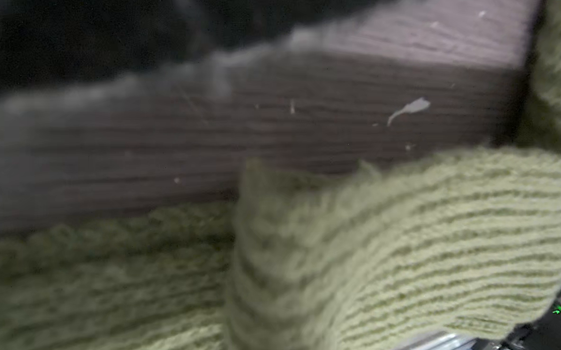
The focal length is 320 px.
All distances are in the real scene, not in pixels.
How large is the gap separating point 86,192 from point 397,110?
0.082 metres

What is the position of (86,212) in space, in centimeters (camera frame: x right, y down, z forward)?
(-4.3, 0.8, 7.3)

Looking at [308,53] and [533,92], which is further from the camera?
[533,92]

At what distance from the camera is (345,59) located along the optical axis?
0.257 feet

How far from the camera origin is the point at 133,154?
7.1cm

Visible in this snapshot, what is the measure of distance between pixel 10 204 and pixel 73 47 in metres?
0.033

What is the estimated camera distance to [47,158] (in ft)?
0.211

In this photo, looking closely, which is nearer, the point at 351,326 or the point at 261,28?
the point at 261,28

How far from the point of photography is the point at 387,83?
86mm

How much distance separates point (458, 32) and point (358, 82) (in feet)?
0.098

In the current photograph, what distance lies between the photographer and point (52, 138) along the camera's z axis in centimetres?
6.3

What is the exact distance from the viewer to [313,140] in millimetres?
87

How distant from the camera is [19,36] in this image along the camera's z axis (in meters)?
0.054

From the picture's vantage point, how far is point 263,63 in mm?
71

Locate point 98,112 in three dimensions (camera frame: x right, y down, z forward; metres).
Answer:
(-0.035, -0.011, 0.064)
